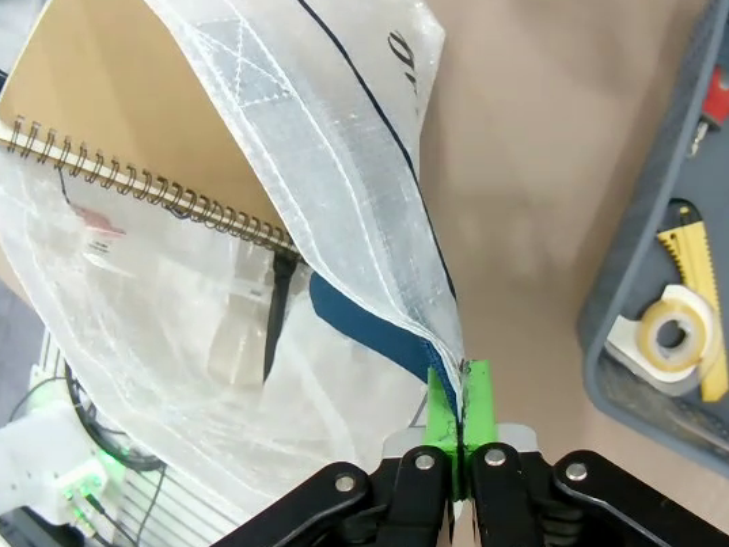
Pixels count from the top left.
For the spot at pixel (528, 109) and the spot at pixel (646, 539), how much farther from the camera is the first (inches)?
10.2

What's the camera's distance to the spot at pixel (728, 365) (inches)?
11.0

So how far away from us is the spot at pixel (558, 425) in this picture (inches)?
12.6

Of the spot at pixel (186, 520) and the spot at pixel (443, 103), which one is farther from the camera?
spot at pixel (186, 520)

distance the spot at pixel (443, 103) and the spot at pixel (646, 539)
[inches]
13.0

Report the depth value at the spot at pixel (37, 456). [inches]
21.8

